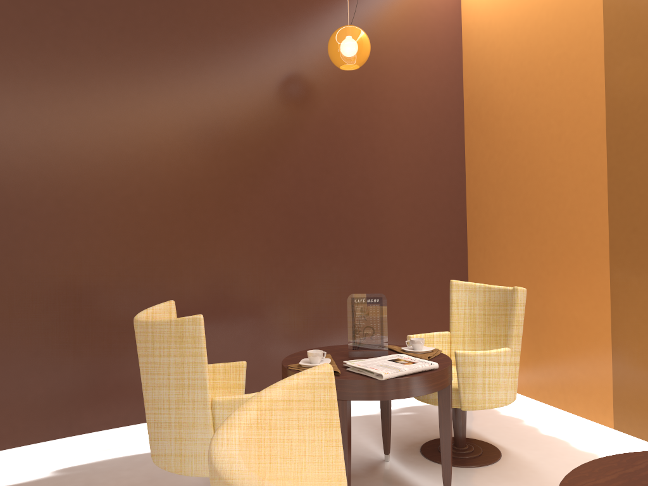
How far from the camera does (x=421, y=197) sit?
4723 mm

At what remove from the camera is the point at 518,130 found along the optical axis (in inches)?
165

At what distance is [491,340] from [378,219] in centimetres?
144

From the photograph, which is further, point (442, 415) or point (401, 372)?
point (442, 415)

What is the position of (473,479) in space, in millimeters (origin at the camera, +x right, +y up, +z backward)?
(799, -1267, -3009)

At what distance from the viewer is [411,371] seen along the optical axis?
2.53 m

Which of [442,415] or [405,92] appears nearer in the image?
[442,415]

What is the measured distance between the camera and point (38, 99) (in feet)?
11.4

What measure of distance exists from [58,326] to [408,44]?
3.43 meters

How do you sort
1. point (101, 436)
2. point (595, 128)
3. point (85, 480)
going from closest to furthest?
point (85, 480) < point (595, 128) < point (101, 436)

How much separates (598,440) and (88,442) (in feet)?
10.8

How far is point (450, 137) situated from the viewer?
482 cm

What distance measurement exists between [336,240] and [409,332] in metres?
1.00

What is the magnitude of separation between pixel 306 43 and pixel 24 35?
1.95 m

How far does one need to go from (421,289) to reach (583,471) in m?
3.27

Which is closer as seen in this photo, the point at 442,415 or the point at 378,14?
the point at 442,415

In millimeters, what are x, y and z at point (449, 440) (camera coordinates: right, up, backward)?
(612, -960, -2733)

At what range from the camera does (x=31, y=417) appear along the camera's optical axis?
3436 millimetres

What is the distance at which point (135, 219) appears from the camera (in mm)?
3784

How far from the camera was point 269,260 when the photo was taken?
4.22m

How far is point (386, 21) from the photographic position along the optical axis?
4.62 m

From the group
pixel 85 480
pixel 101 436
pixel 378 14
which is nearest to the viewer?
pixel 85 480

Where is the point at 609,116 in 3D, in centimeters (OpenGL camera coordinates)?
(174, 77, -341)
